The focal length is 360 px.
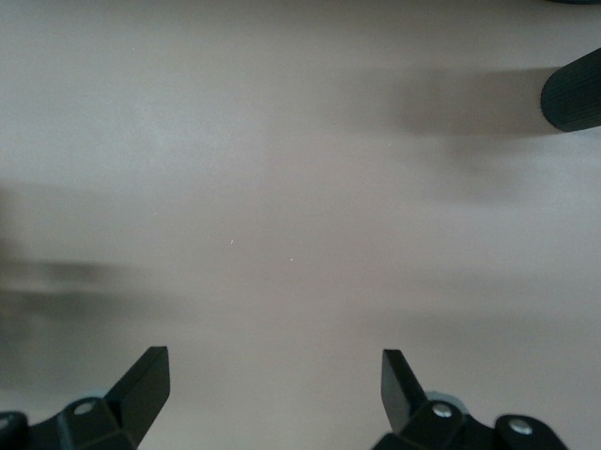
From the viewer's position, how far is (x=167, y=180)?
22.41 inches

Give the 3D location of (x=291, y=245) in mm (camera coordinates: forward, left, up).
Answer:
(572, 18, -29)

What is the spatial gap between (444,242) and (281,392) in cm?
36.0

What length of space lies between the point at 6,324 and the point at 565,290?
0.916 meters

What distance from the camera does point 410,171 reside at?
1.803ft

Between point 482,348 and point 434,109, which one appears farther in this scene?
point 482,348

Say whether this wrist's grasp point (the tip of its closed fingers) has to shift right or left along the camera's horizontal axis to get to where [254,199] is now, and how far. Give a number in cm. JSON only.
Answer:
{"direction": "left", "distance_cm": 6.5}

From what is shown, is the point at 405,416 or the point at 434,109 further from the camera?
the point at 434,109

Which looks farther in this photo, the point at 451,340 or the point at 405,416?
the point at 451,340

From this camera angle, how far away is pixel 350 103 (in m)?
0.542

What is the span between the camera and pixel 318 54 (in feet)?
1.760

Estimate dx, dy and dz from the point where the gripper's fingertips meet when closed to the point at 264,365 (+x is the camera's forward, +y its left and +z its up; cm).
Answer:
(43.3, 5.3, -16.9)

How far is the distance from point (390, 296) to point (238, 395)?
30.2 centimetres

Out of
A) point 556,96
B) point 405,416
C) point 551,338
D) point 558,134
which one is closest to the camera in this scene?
point 405,416

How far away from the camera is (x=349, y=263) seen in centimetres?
57.1

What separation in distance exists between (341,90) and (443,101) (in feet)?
0.500

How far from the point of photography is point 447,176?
54.8cm

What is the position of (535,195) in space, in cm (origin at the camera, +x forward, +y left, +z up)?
(54.5, -35.2, 4.7)

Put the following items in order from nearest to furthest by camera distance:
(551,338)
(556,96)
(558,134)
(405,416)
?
1. (405,416)
2. (556,96)
3. (558,134)
4. (551,338)

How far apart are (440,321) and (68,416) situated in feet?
1.836

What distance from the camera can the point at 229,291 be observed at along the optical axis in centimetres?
58.5

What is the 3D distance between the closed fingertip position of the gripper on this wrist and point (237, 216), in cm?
42.4

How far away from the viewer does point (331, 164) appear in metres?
0.554

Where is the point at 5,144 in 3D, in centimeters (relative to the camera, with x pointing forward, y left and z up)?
(57.5, 47.6, 13.1)

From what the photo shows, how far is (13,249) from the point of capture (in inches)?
23.42

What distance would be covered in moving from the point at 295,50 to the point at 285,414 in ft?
1.911

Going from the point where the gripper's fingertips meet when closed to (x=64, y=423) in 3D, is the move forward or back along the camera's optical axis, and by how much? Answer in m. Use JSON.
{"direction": "back", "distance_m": 0.063}
